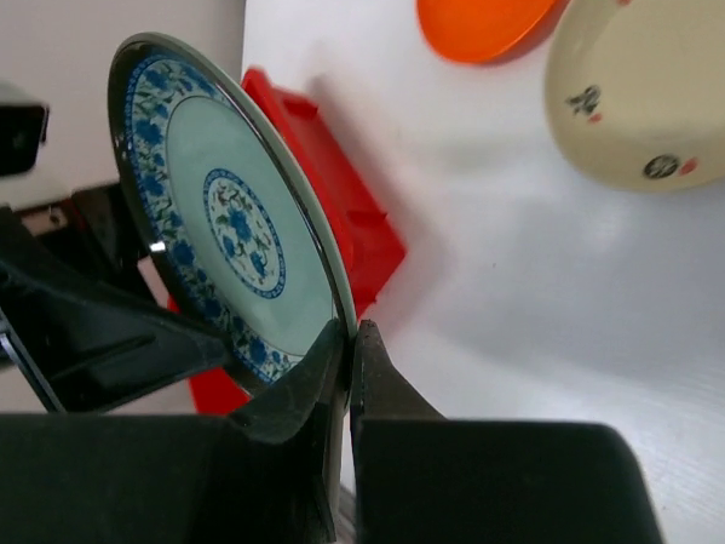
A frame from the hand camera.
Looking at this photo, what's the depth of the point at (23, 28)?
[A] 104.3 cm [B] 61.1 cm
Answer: B
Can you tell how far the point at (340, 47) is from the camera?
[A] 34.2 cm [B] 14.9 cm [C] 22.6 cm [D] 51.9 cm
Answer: D
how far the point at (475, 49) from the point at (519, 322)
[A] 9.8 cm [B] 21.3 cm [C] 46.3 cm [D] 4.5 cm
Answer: B
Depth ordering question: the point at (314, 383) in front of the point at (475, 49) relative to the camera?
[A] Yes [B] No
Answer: A
